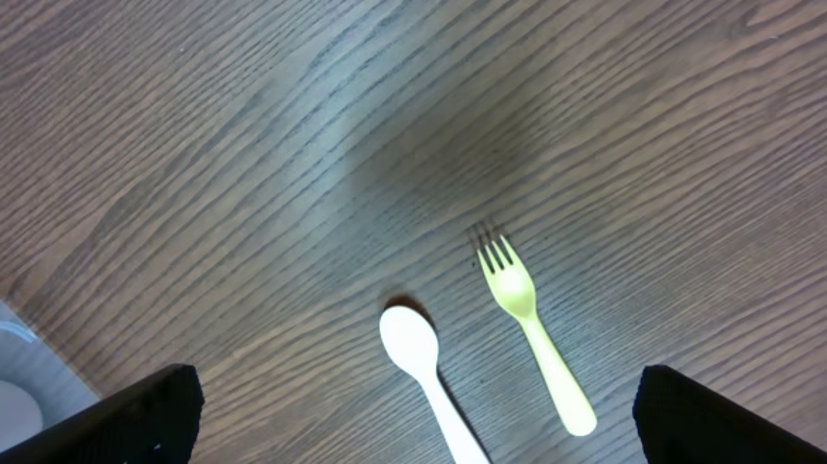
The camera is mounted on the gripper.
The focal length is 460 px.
side-to-side offset of the container at [6, 381] from fingertips
Reply in plain English.
I'd say 27.4 cm to the left.
How far does the white spoon at [436, 381] sit to either side of the jaws? Reply in plain English.
1.6 cm to the right or so.
For the next grasp on the yellow fork at [535, 330], shift left or shift right? Reply in plain English.
My answer: right.
After a 24 cm push forward along its pointing axis, is the end effector still shy of the yellow fork at [535, 330]?
no
